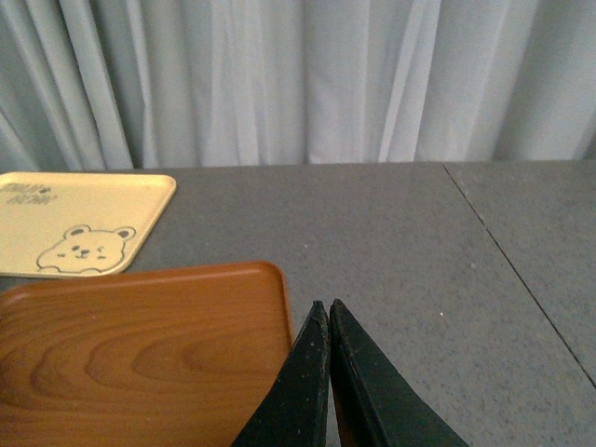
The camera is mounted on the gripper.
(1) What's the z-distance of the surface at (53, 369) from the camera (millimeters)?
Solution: 332 mm
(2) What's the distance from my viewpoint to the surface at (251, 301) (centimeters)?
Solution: 39.3 cm
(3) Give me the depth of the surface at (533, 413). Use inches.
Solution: 11.7 in
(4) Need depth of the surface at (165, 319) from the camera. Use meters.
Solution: 0.376 m
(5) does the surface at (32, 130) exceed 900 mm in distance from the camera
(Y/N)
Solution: N
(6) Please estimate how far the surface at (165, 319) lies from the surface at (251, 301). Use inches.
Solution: 3.5 in
